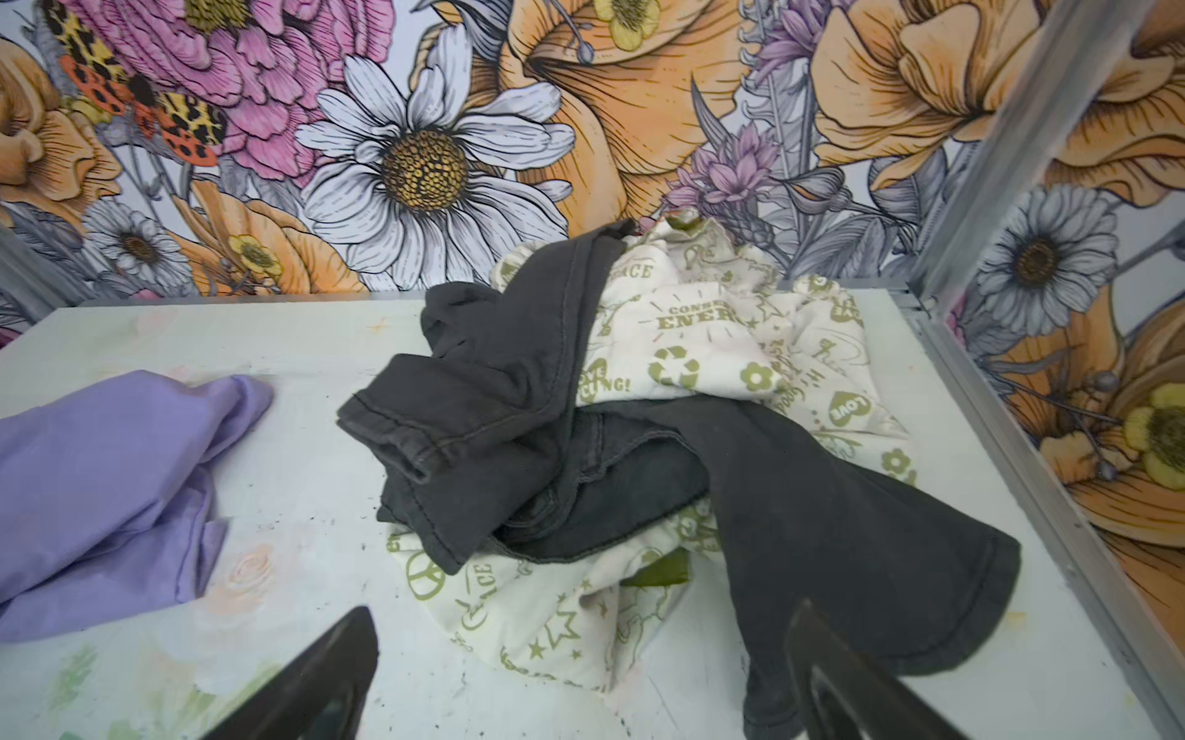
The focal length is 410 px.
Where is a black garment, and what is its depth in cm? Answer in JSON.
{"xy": [528, 471], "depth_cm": 24.5}
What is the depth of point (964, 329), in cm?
45.2
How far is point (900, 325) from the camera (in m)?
0.416
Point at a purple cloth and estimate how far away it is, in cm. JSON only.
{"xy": [108, 538], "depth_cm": 31.8}
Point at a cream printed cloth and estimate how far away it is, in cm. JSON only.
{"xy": [697, 327], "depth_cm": 26.4}
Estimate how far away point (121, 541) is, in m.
0.322
